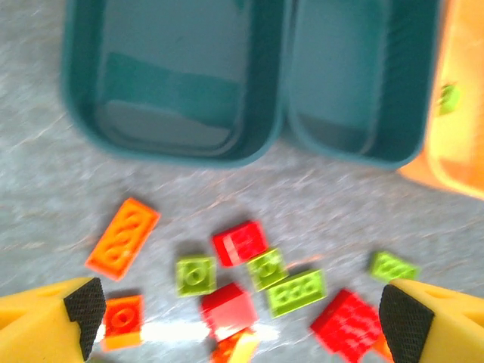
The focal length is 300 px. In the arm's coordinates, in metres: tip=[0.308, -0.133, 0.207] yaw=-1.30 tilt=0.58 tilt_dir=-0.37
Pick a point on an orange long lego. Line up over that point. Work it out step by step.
Orange long lego: pixel (118, 247)
Going straight down, the gripper lands at: (167, 221)
Error right in the image: about -0.044 m
Error up in the image: about -0.019 m
Image right, in the arm's axes = (cos(yaw), sin(yaw)) = (cos(-1.30), sin(-1.30)) = (0.267, -0.964)
Image up, in the arm's axes = (-sin(yaw), cos(yaw)) = (0.964, 0.267)
Move = error right * image right + error up * image up = -0.044 * (0.267, -0.964) + (-0.019) * (0.964, 0.267) = (-0.030, 0.037) m
Goal = tip + move = (0.308, -0.133) + (-0.030, 0.037) = (0.278, -0.096) m
Length of the move = sqrt((-0.030)^2 + 0.037^2) = 0.048 m
Lined up to begin with (within 0.02 m)? 0.048 >= 0.02, so no
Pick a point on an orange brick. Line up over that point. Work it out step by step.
Orange brick: pixel (123, 317)
Going straight down, the gripper lands at: (167, 221)
Error right in the image: about -0.040 m
Error up in the image: about -0.077 m
Image right, in the arm's axes = (cos(yaw), sin(yaw)) = (cos(-1.30), sin(-1.30)) = (0.267, -0.964)
Image up, in the arm's axes = (-sin(yaw), cos(yaw)) = (0.964, 0.267)
Move = error right * image right + error up * image up = -0.040 * (0.267, -0.964) + (-0.077) * (0.964, 0.267) = (-0.085, 0.018) m
Goal = tip + move = (0.308, -0.133) + (-0.085, 0.018) = (0.223, -0.115) m
Length of the move = sqrt((-0.085)^2 + 0.018^2) = 0.087 m
Lined up to begin with (within 0.02 m)? 0.087 >= 0.02, so no
